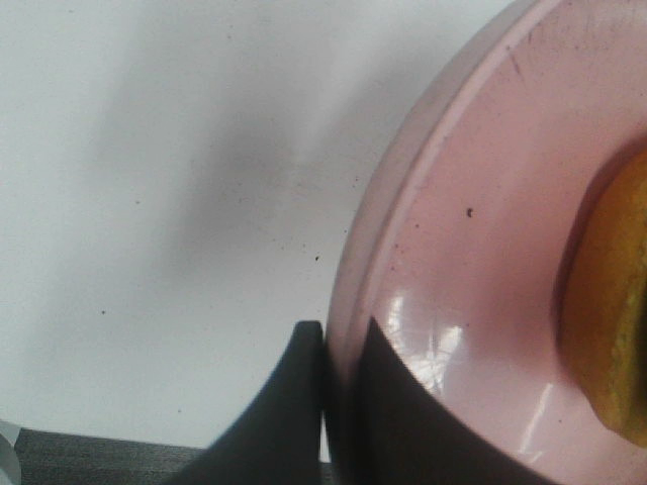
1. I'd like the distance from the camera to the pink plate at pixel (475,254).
12.5 cm
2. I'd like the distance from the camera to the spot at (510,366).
13.5 cm
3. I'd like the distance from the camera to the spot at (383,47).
22.2 cm
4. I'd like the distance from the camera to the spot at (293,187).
21.5 cm
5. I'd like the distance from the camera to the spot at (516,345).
13.5 cm
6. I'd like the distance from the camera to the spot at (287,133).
20.9 cm
